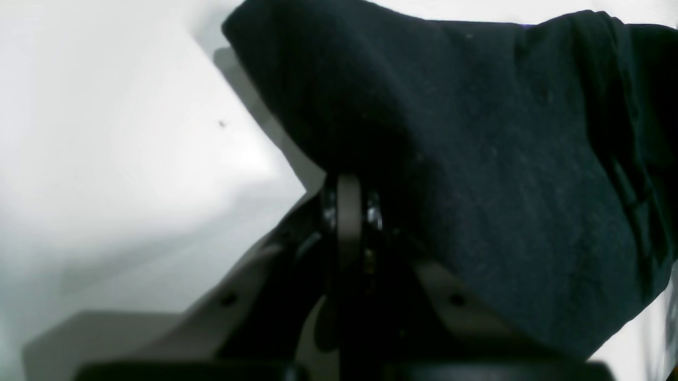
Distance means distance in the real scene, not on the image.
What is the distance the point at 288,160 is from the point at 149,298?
7.0 centimetres

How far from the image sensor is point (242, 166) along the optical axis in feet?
0.373

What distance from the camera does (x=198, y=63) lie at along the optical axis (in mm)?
111

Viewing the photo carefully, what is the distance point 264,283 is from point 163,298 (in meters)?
0.058

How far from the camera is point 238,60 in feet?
0.369

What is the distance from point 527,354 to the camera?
0.050m

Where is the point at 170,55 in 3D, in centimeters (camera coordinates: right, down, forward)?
(-6.6, -5.2, 10.8)

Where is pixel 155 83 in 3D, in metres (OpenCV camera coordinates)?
(-0.069, -0.040, 0.105)

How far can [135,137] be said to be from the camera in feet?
0.333

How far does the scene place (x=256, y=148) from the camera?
0.381 ft

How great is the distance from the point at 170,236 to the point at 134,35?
7.5cm

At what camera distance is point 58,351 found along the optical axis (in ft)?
0.295

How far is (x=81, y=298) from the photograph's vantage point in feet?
0.306

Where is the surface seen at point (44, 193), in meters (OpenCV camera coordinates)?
(-0.097, 0.000, 0.092)

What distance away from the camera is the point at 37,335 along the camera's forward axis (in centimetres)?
8.9

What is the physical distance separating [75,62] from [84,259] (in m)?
0.067

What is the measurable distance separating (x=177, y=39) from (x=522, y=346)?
0.141m
